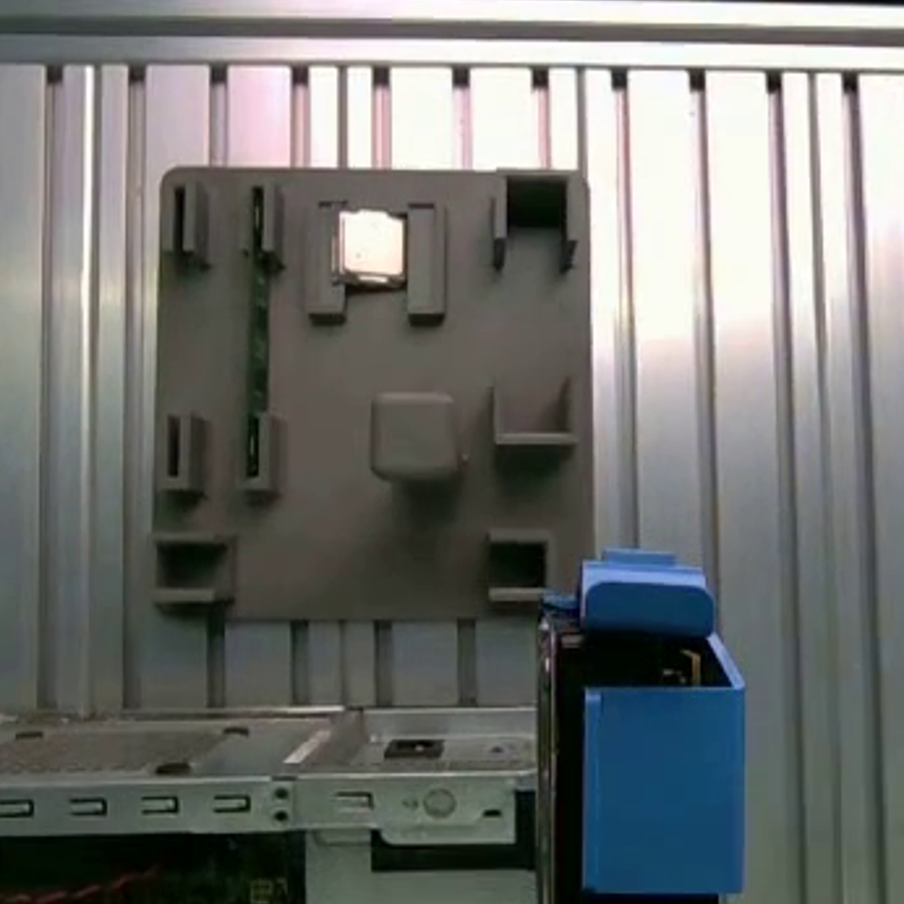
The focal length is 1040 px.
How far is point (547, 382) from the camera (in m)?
0.499
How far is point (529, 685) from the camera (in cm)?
49.6
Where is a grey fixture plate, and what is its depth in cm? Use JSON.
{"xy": [377, 419], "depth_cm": 35.8}
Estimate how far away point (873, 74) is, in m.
0.528
